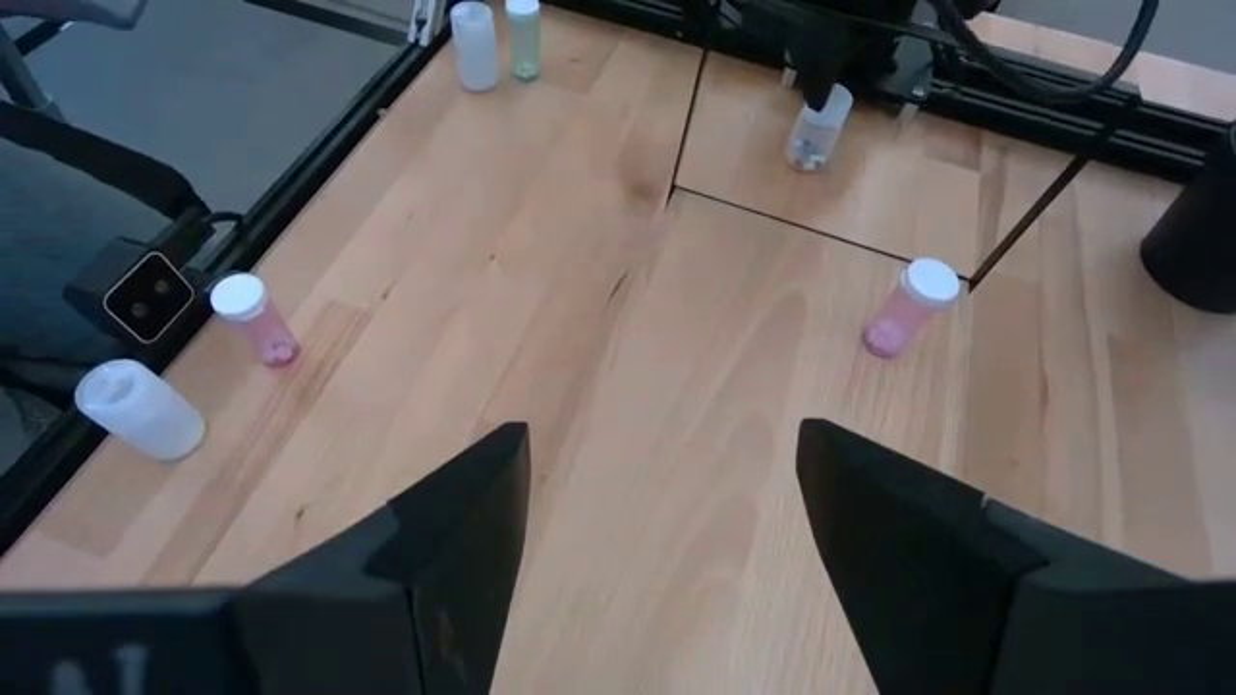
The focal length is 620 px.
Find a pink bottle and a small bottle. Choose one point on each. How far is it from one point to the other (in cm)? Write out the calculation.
Pink bottle: pixel (929, 288), depth: about 30.9 cm
Small bottle: pixel (130, 402), depth: about 29.7 cm
Difference across the image: about 39.6 cm
Depth difference = 30.9 - 29.7 = 1.2 cm
Total distance = sqrt(difference across the image^2 + depth difference^2) = sqrt(39.6^2 + 1.2^2) = 39.6 cm
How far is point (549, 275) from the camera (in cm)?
42.8
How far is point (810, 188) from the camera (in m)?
0.492
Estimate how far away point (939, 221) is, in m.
0.484
